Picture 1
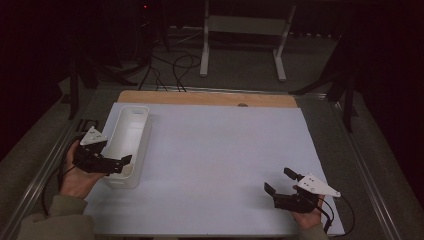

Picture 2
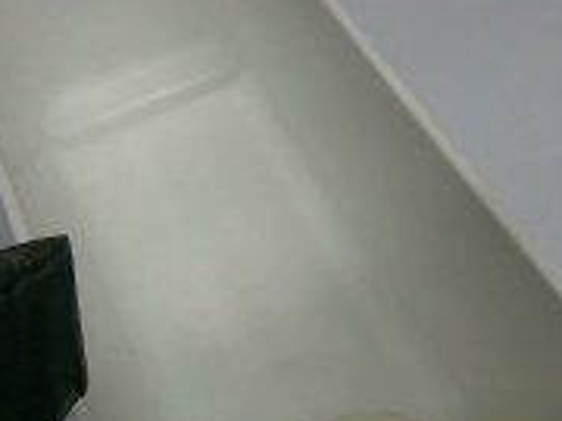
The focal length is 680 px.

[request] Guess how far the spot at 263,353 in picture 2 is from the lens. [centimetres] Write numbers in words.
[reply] twenty-three centimetres
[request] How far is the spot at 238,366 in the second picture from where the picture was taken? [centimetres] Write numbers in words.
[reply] twenty-three centimetres
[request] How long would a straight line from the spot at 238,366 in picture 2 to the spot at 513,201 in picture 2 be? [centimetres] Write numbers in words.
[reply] twelve centimetres
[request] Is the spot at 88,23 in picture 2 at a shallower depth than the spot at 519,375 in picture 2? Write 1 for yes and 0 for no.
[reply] 0
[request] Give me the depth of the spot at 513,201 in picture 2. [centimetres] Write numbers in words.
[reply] twenty-five centimetres
